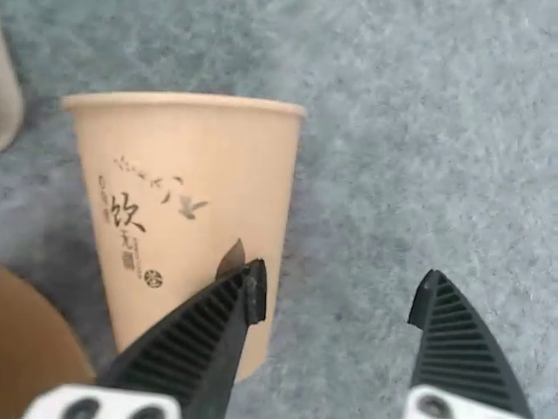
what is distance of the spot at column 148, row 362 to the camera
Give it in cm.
8.4 centimetres from the camera.

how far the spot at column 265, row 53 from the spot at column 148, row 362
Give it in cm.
~13.6 centimetres

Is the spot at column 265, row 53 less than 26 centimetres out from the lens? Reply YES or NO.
YES.

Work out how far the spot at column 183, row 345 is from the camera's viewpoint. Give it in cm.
Estimated at 9.1 centimetres.

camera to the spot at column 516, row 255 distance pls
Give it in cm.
That's 23.3 centimetres.

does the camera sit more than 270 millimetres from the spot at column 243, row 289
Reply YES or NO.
NO.

